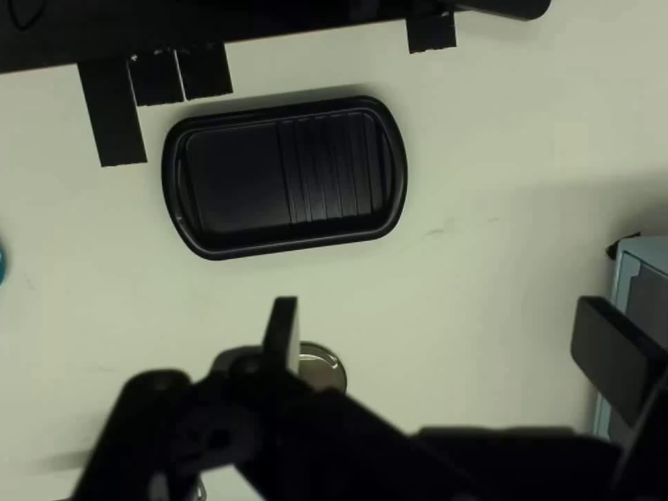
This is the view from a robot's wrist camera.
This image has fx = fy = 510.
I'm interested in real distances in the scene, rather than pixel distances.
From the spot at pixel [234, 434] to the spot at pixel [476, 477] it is 0.058 m.
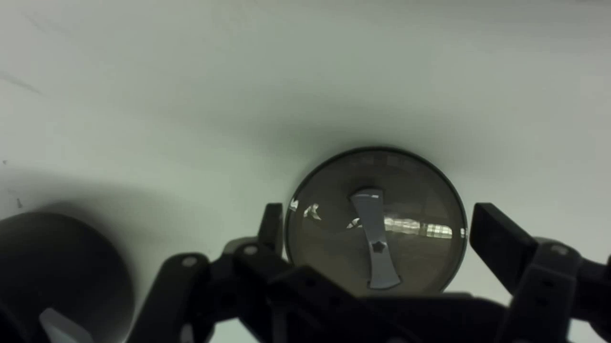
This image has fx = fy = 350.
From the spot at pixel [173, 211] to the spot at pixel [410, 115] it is 0.161 m.
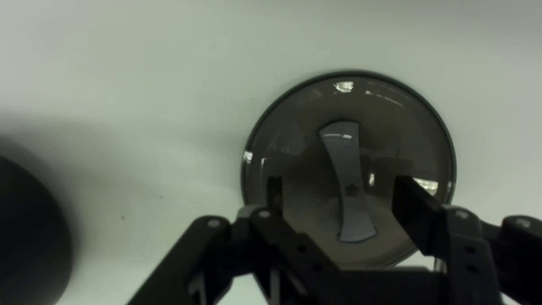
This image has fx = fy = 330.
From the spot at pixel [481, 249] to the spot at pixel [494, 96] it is 0.105 m.
